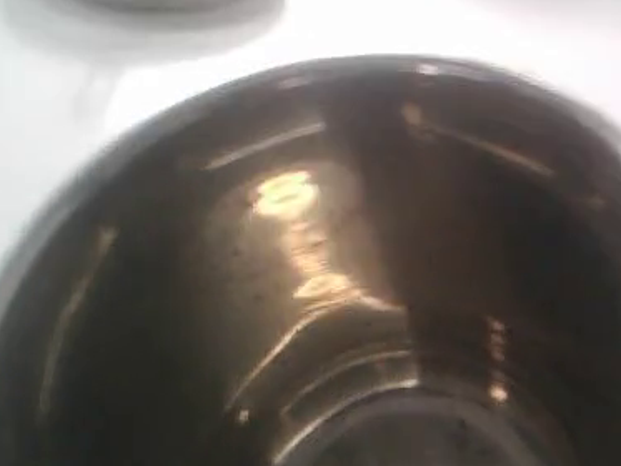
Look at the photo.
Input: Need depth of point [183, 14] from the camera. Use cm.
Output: The camera is 69.0 cm from point [183, 14].
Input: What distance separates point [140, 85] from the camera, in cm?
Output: I'd say 61.2 cm.
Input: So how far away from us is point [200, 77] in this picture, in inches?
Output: About 24.5 in.
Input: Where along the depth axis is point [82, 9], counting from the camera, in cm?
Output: About 69.1 cm from the camera.
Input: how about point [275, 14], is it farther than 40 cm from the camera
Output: yes
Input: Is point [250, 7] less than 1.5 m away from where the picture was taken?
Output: yes
